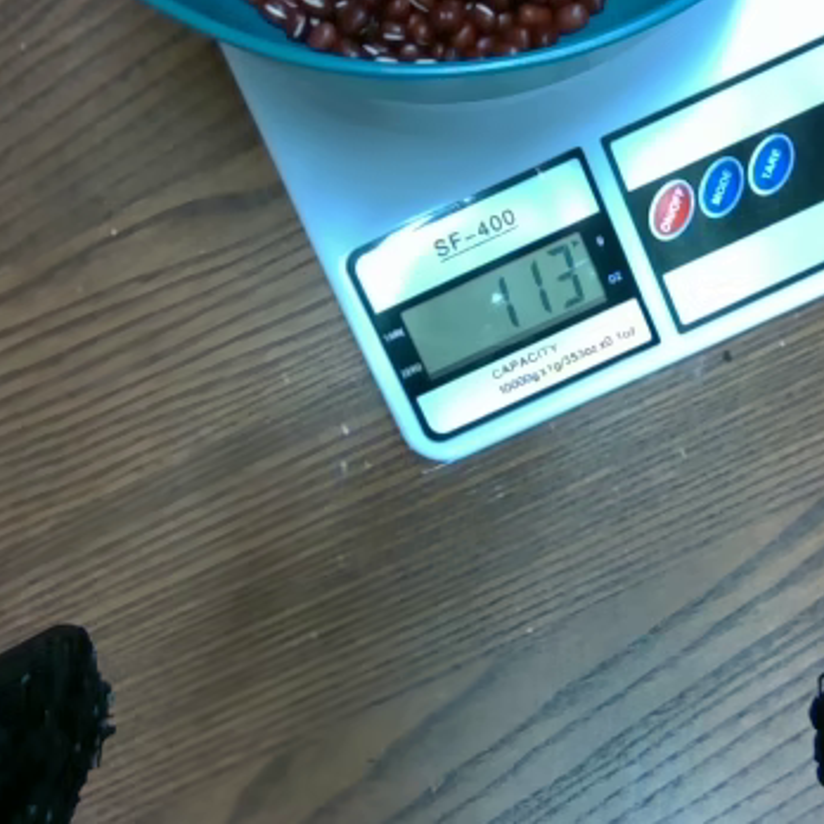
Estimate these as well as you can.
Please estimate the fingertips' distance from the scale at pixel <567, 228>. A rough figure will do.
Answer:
approximately 14 cm
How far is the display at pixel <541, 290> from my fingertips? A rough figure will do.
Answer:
approximately 13 cm
